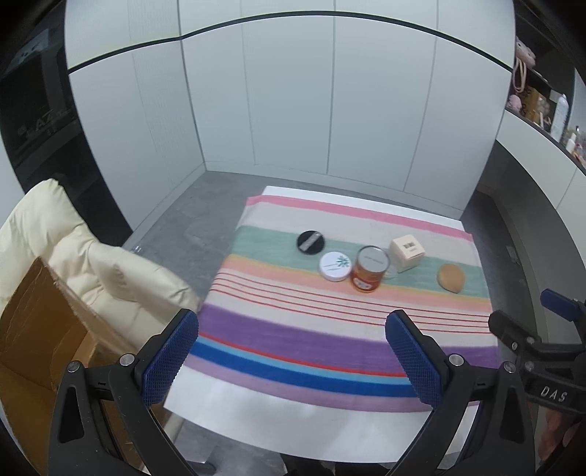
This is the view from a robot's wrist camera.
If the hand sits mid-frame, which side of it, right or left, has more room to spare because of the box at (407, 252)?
Left.
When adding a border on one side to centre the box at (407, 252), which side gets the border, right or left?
Right.
